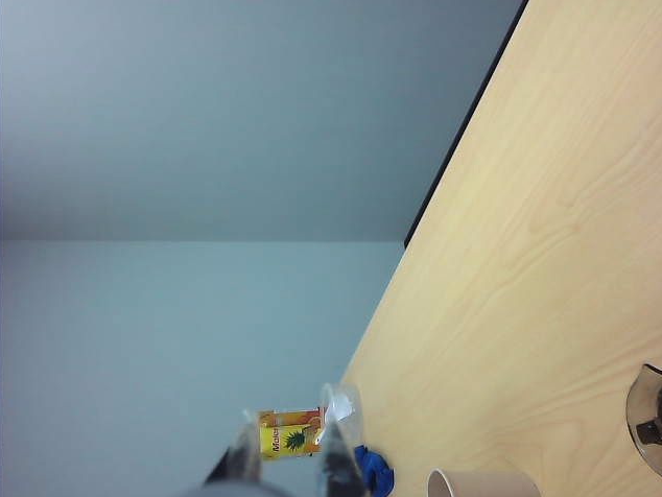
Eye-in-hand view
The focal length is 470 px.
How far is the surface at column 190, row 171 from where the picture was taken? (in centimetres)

211.4 centimetres

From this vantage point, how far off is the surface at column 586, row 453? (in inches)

15.9 inches

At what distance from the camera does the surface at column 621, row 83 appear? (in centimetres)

36.4 centimetres

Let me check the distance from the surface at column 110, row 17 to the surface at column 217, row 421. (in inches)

61.0 inches

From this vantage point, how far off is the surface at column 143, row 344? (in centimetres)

214.1 centimetres

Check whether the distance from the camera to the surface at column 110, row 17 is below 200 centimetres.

yes

